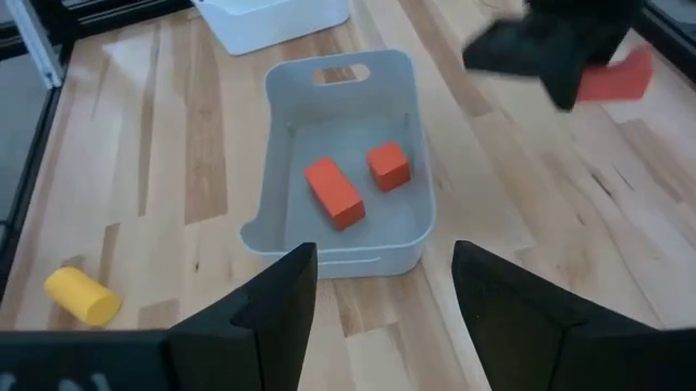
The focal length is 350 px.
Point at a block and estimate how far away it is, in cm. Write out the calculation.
Location: (334, 190)
Opposite edges: (316, 162), (354, 223)
Span in pixels = sqrt((354 - 316)^2 + (223 - 162)^2) = 72 px
Real span: about 6.6 cm
Distance = focal length * real span / span in pixels = 350 * 6.6 / 72 = 32.1 cm
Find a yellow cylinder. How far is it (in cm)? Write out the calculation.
Location: (90, 302)
Opposite edges: (50, 275), (113, 317)
Span in pixels = sqrt((113 - 50)^2 + (317 - 275)^2) = 76 px
Real span: about 6.5 cm
Distance = focal length * real span / span in pixels = 350 * 6.5 / 76 = 29.9 cm
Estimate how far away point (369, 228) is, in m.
0.320
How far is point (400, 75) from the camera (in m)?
0.330
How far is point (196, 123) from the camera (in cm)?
42.2
